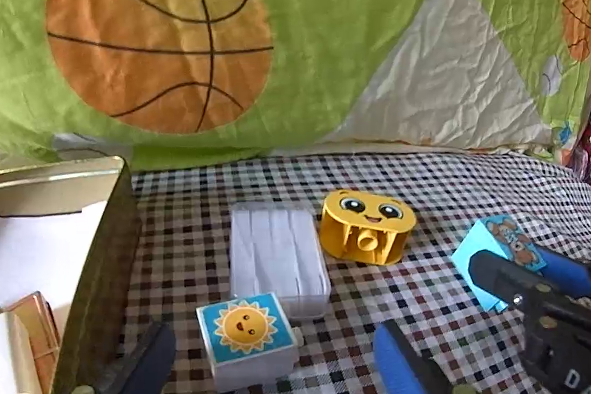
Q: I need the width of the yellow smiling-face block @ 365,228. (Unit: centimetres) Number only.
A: 5.5
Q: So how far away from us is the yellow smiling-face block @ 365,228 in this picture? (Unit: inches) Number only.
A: 8.0
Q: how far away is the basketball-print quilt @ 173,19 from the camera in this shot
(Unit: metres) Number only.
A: 0.168
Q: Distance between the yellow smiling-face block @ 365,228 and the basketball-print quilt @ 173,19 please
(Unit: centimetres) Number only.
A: 18.3
